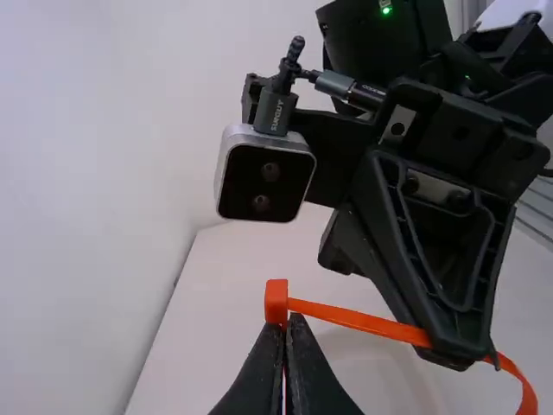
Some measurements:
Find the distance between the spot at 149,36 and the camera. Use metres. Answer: About 0.747 m
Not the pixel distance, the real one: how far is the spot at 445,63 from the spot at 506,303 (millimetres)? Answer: About 386 mm
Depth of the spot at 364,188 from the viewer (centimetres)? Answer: About 14.4 cm
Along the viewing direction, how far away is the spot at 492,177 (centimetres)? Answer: About 14.2 cm
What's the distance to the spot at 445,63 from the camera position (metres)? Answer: About 0.214 m
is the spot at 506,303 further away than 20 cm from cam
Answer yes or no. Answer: Yes
